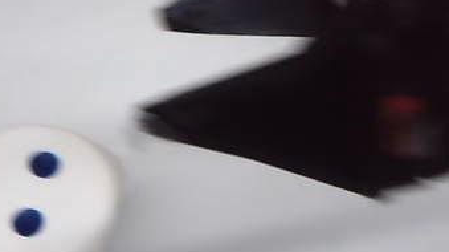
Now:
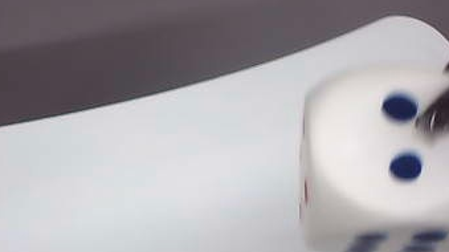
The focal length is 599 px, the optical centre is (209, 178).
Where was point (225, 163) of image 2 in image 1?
hidden
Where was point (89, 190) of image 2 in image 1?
[142, 29]
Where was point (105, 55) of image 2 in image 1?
out of view
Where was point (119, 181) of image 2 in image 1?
hidden
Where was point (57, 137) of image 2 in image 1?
out of view
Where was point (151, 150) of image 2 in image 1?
out of view
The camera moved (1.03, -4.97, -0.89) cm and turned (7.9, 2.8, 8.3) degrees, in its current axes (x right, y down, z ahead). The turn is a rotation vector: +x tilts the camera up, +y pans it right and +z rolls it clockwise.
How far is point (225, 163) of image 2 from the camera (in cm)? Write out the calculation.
Match in image 1: hidden, so can't triangulate
Estimated depth ≈ 52.6 cm
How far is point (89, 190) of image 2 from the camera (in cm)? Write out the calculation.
Match in image 1: (142, 29)
Lens distortion: small
With the camera's turn undone = (142, 29) rotated by (-7.9, -2.8, -8.3) degrees = (99, 126)
Disparity in y = 126 − 190 = -64 px
Pixels from centre = 126 − 178 = -52 px
Depth = (focal length × move down − pixels from centre × move ahead) / disparity = (599 × (-4.97) − (-52) × (-0.89)) / (-64) = (-2977.03 − 46.28) / (-64) = -3023.31 / (-64) = 47.2 cm
